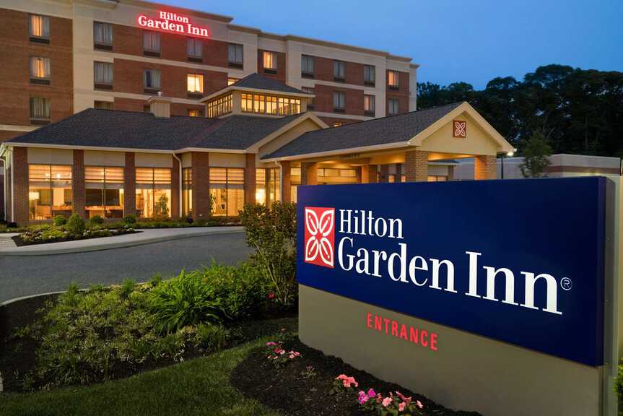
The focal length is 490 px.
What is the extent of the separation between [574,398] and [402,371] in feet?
6.14

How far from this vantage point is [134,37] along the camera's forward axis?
45625 mm

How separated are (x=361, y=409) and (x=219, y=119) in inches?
1500

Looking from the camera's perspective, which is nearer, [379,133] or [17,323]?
[17,323]

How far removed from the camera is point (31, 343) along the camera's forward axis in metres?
7.61

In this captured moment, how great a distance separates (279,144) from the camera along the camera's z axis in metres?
35.2

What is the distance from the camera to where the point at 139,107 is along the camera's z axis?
46344 mm

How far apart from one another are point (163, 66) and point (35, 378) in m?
45.1

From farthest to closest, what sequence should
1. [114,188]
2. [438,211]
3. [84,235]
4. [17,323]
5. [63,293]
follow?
[114,188], [84,235], [63,293], [17,323], [438,211]

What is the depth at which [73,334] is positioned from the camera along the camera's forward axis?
7691mm

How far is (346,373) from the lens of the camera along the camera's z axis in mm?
5656

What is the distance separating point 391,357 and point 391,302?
0.62 meters

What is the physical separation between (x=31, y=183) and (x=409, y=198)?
32.2 m

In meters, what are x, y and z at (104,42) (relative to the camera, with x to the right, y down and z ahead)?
(-18.90, -15.12, 44.44)

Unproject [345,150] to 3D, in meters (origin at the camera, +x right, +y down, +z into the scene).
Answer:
(1.87, -3.16, 26.83)

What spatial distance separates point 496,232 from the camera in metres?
4.05

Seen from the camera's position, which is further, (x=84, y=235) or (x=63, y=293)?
(x=84, y=235)

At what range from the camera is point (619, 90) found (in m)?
79.3

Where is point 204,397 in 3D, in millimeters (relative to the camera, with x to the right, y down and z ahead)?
(-1159, 2056, 5285)

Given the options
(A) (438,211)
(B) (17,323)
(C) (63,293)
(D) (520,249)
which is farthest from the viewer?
(C) (63,293)

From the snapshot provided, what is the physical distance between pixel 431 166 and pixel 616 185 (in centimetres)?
3826

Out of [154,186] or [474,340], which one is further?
[154,186]

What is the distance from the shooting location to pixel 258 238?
9.62 meters
